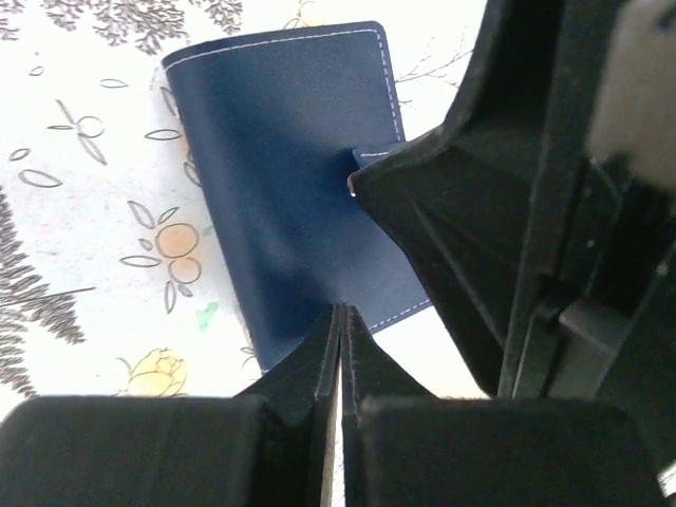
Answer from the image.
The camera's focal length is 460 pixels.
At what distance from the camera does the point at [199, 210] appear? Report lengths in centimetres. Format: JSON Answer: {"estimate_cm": 14.9}
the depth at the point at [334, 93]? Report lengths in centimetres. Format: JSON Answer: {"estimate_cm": 14.8}
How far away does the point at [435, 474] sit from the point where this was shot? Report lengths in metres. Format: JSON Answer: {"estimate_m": 0.030}
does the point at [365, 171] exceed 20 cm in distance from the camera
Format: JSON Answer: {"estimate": false}
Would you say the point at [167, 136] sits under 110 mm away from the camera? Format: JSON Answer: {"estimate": false}
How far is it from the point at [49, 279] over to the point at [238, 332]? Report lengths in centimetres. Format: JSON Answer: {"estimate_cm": 5.8}
